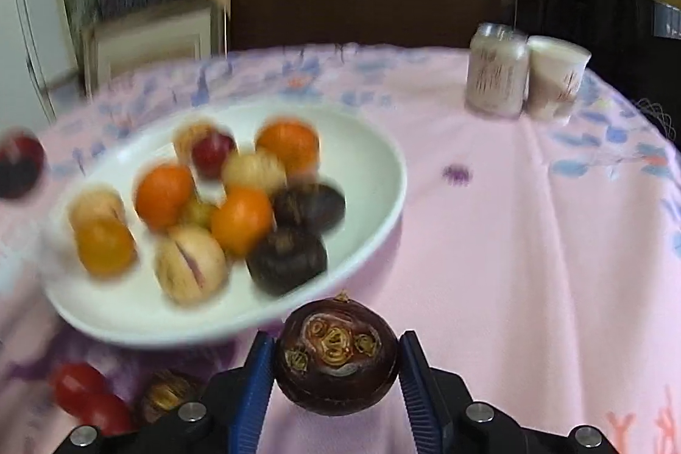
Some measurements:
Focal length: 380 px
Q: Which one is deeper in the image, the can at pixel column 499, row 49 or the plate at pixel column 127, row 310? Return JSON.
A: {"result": "can"}
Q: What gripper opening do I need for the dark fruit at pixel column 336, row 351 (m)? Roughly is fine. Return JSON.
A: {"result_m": 0.04}
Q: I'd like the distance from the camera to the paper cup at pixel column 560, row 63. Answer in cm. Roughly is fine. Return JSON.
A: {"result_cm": 30}
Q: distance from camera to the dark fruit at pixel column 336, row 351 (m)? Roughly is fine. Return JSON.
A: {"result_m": 0.11}
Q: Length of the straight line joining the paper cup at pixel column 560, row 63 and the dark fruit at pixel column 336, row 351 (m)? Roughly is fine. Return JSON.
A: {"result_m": 0.37}
